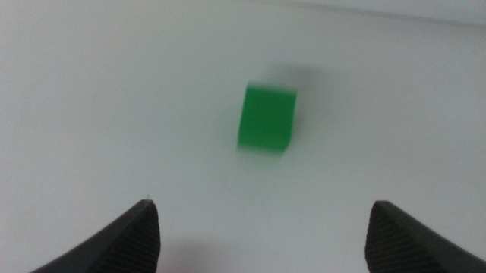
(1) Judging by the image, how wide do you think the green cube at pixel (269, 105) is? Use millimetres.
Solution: I'd say 48 millimetres.
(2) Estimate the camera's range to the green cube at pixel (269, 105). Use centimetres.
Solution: That's 32.4 centimetres.
